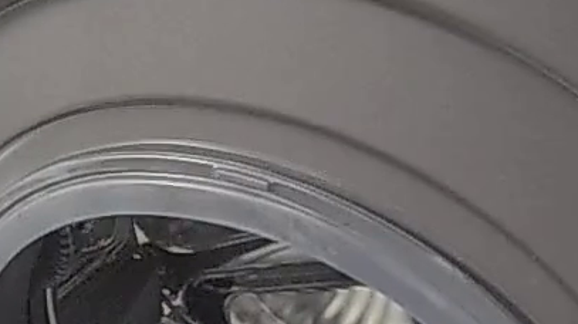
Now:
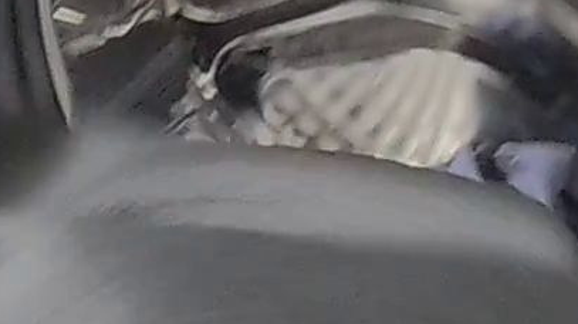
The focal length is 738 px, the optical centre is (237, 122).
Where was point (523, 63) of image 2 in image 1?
hidden
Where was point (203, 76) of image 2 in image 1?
[176, 298]
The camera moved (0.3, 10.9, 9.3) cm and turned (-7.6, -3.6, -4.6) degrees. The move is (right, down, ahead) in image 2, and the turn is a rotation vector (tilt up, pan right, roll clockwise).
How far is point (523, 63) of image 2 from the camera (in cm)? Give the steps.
Same point in image 1: hidden, so can't triangulate
Depth: about 44.5 cm
